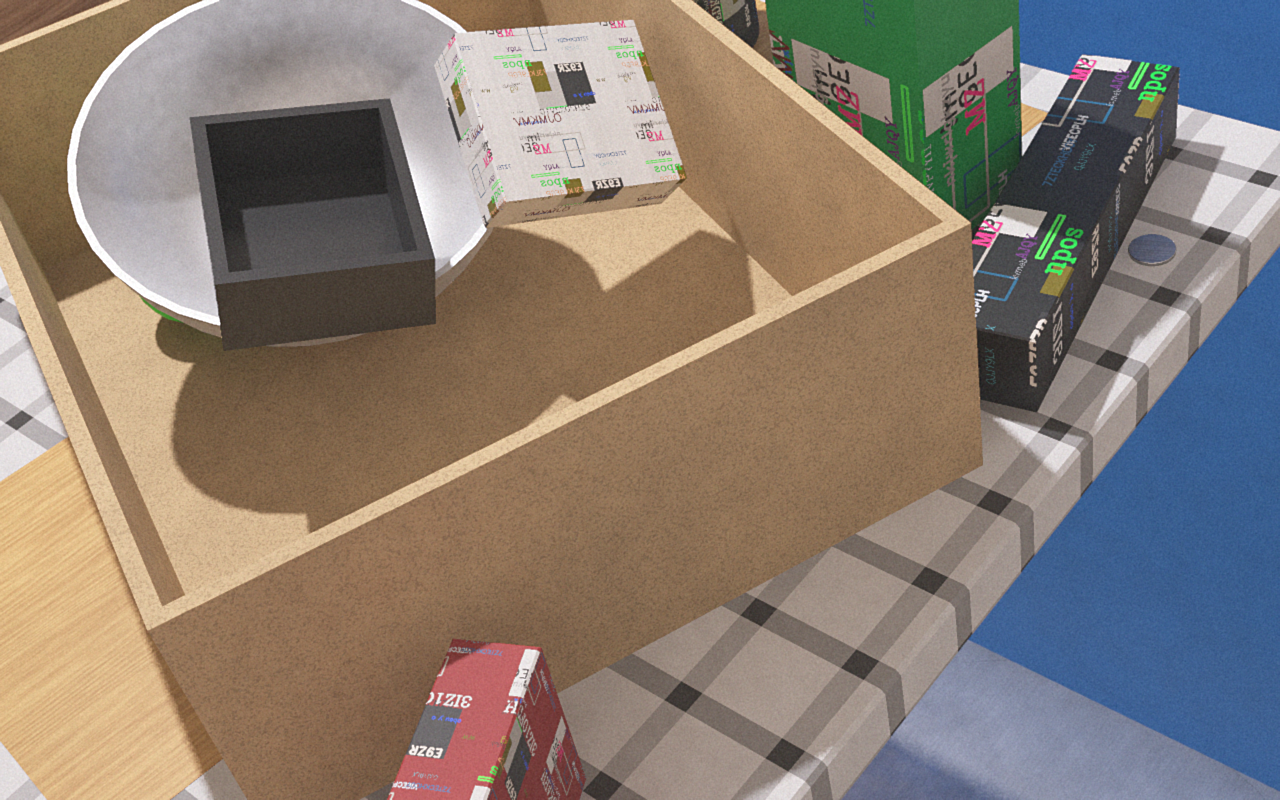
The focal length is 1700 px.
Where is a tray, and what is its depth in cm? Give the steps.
Location: (312, 215)
Opposite edges: (206, 234), (420, 206)
Apparent size = √((420 − 206)² + (234 − 206)²) = 216 px
True size ≈ 8.3 cm
Distance = focal length × true size ÷ apparent size = 1700 × 8.3 ÷ 216 = 65.3 cm
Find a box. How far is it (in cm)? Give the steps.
Location: (1066, 220)
Opposite edges: (1000, 193), (1117, 252)
Apparent size = √((1117 − 1000)² + (252 − 193)²) = 131 px
True size ≈ 5.7 cm
Distance = focal length × true size ÷ apparent size = 1700 × 5.7 ÷ 131 = 74.0 cm
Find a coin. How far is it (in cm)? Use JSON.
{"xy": [1152, 250], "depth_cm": 73.3}
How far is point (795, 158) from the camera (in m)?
0.677
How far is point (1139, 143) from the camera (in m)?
0.728
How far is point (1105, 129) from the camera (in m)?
0.738
